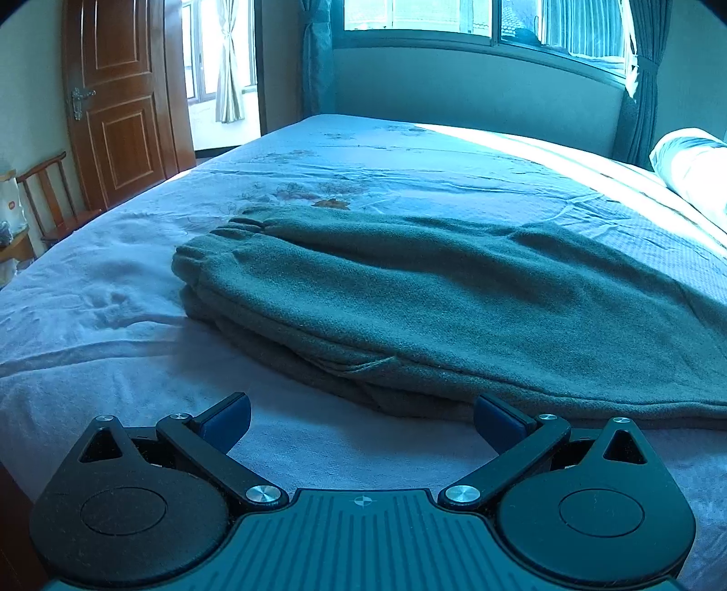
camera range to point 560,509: 0.05 metres
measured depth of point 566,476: 0.06 metres
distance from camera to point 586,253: 0.28 metres
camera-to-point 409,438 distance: 0.16 metres
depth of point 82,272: 0.30 metres
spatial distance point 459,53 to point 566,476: 1.81 metres
